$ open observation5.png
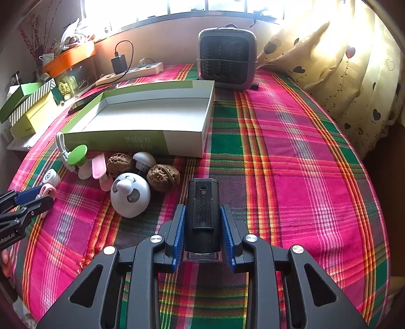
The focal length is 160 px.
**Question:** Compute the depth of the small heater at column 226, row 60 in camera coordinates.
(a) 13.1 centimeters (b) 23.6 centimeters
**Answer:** (b)

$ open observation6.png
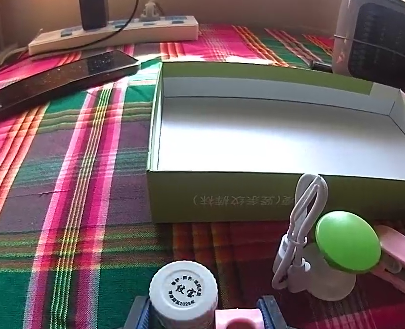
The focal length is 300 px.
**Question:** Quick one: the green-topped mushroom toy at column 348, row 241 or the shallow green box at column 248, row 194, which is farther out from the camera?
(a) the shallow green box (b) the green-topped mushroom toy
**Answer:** (a)

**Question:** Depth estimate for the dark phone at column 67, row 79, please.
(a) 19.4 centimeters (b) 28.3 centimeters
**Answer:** (b)

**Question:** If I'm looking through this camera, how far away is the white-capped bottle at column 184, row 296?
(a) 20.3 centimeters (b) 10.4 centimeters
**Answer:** (b)

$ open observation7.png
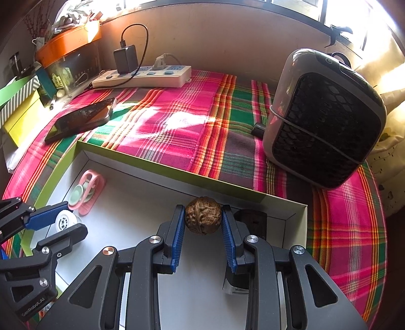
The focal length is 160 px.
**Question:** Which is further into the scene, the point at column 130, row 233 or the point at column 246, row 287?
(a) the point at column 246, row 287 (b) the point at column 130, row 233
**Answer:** (b)

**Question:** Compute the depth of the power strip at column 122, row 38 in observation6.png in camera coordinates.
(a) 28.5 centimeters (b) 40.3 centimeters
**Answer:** (b)

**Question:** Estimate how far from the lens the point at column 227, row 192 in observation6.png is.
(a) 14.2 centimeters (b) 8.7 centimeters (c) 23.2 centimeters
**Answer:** (a)

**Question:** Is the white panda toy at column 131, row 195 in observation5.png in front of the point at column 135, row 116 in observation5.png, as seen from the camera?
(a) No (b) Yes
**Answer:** (b)

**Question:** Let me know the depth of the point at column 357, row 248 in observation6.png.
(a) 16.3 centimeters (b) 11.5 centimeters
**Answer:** (b)

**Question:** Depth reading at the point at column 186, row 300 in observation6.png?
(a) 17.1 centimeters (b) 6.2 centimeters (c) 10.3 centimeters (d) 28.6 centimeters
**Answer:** (c)

